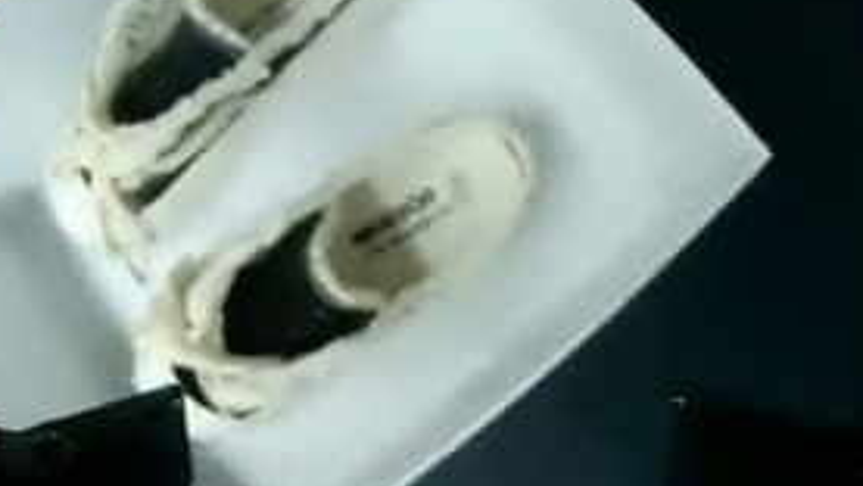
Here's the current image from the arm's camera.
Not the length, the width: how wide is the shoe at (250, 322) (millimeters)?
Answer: Best guess: 70 millimeters.
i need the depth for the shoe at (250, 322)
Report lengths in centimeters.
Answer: Looks like 31.5 centimeters.
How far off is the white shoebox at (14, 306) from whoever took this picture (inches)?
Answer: The white shoebox at (14, 306) sits about 14.8 inches away.
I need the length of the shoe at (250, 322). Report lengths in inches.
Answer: I'd put the shoe at (250, 322) at 8.4 inches.
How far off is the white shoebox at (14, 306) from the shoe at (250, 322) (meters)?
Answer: It comes to 0.201 meters.
